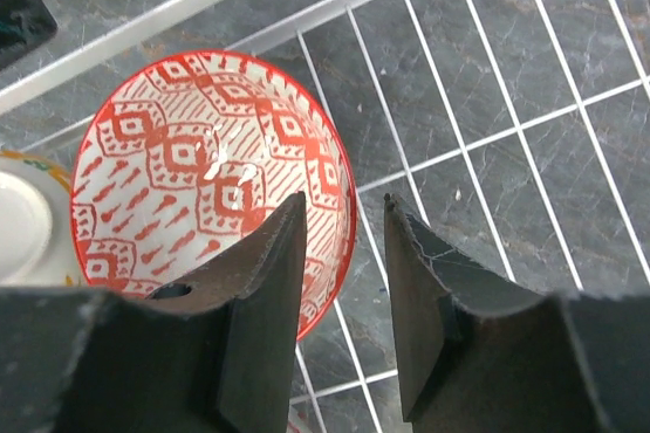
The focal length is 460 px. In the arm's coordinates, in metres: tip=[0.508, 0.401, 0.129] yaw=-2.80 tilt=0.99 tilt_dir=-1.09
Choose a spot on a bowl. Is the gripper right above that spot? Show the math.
Bowl: pixel (207, 137)
Going straight down, the gripper lands at: (353, 207)
Gap right in the picture ≈ -0.074 m
Gap up in the picture ≈ 0.032 m
Picture right, in the arm's axes = (cos(yaw), sin(yaw)) = (cos(-2.80), sin(-2.80)) = (-0.942, -0.335)
Picture up, in the arm's axes = (-sin(yaw), cos(yaw)) = (0.335, -0.942)
Move = gap right × picture right + gap up × picture up = -0.074 × (-0.942, -0.335) + 0.032 × (0.335, -0.942) = (0.080, -0.005) m
New position = tip + move = (0.508, 0.401) + (0.080, -0.005) = (0.588, 0.396) m
Length of the move = √(0.080² + (-0.005)²) = 0.080 m
Lined up (within 0.02 m)? 0.080 ≥ 0.02, so no
